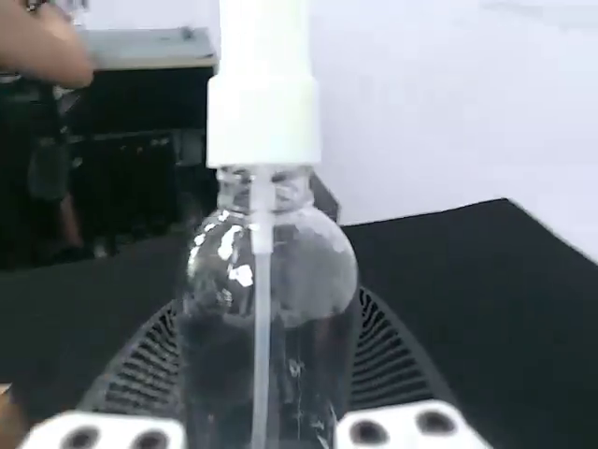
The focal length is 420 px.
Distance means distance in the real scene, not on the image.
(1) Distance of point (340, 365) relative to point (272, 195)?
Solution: approx 1.7 in
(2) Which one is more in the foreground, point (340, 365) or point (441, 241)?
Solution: Point (340, 365) is the nearer one.
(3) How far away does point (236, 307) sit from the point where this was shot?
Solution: Roughly 3.7 in from the viewpoint.
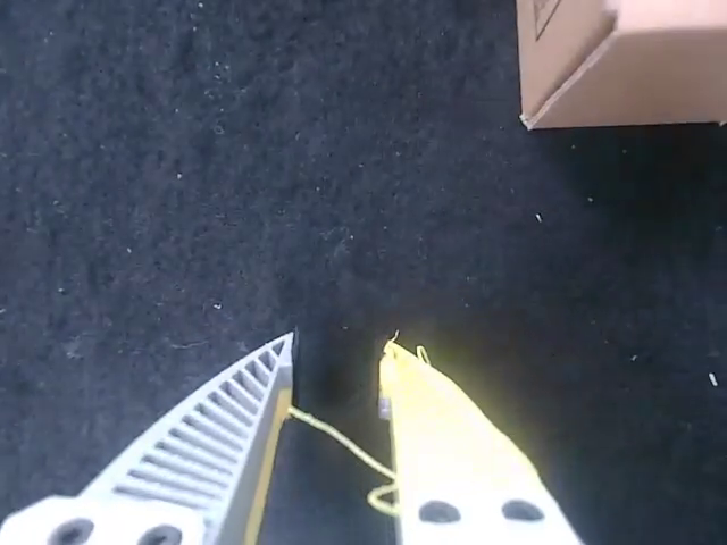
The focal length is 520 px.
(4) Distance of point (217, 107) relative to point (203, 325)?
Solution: approx 2.3 in
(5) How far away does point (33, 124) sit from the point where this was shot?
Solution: Roughly 5.7 in from the viewpoint.
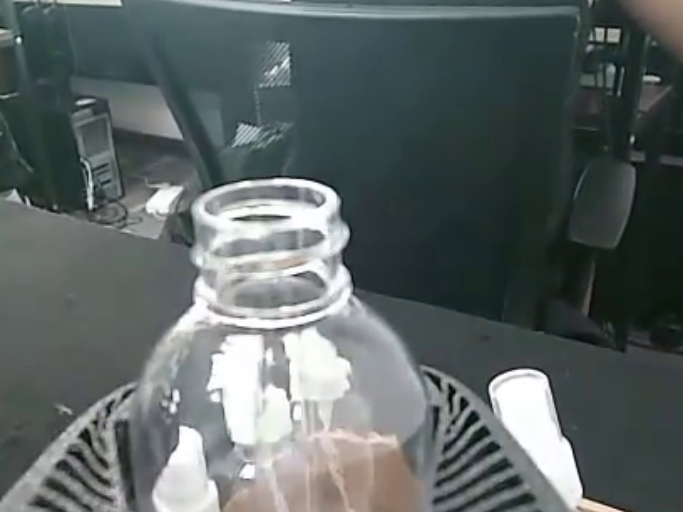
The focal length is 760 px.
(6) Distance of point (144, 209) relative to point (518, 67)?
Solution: approx 72.1 in
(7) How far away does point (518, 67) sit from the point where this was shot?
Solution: Roughly 25.7 in from the viewpoint.
